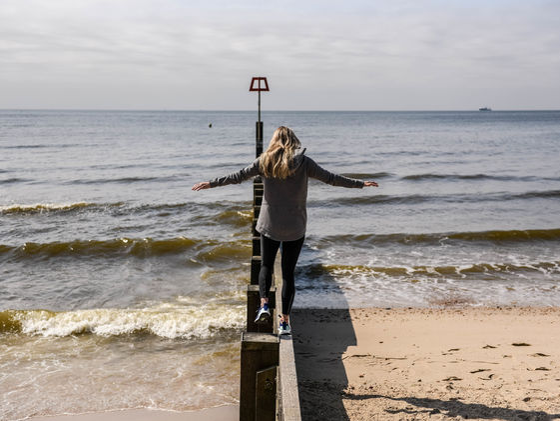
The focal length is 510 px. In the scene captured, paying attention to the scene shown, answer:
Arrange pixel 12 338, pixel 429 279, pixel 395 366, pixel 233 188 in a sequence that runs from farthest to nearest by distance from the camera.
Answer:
pixel 233 188 > pixel 429 279 > pixel 12 338 > pixel 395 366

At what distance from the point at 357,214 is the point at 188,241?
19.0 ft

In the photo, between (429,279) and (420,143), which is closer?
(429,279)

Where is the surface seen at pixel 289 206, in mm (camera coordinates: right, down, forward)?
(90, -36, 4593)

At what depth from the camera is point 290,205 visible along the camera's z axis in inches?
181

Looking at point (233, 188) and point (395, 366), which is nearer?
point (395, 366)

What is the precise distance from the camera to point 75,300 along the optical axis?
29.2 ft

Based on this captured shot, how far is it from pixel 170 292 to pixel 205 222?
5836 millimetres

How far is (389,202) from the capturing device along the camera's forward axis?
17.9 m

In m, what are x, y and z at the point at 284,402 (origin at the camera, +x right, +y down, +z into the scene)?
(0.04, 1.35, 3.61)

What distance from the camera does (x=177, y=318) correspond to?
25.6 feet

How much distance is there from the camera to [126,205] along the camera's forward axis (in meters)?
17.2

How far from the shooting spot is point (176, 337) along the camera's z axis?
736cm

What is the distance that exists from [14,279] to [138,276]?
2387 mm

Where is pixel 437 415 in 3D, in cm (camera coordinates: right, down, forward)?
(147, 191, 477)

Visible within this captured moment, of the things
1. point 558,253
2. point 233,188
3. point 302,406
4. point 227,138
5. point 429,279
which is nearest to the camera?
point 302,406

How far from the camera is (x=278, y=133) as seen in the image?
4.50 m

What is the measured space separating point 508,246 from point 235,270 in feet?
22.2

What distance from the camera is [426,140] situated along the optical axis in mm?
49274

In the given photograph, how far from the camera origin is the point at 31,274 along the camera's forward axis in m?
10.4

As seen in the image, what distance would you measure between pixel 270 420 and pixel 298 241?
1604mm

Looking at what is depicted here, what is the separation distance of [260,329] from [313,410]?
943 mm

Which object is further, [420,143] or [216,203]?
[420,143]
